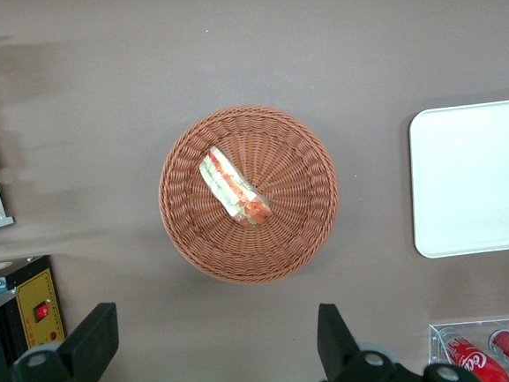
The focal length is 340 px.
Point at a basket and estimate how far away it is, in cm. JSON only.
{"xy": [277, 153], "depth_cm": 59.4}
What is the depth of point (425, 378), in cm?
9.6
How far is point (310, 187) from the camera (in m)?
0.596
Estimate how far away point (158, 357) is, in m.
0.659
